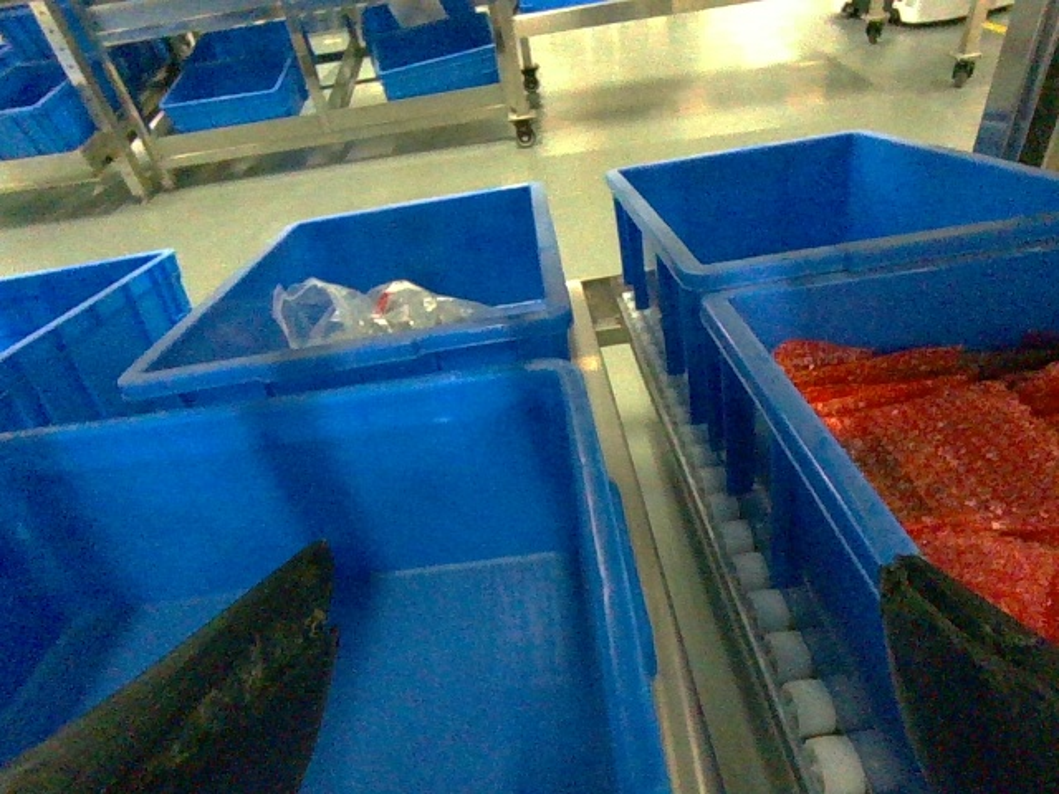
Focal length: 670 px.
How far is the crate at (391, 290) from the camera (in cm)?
63.8
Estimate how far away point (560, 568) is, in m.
0.467
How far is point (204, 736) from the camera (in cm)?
6.5
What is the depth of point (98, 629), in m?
0.495
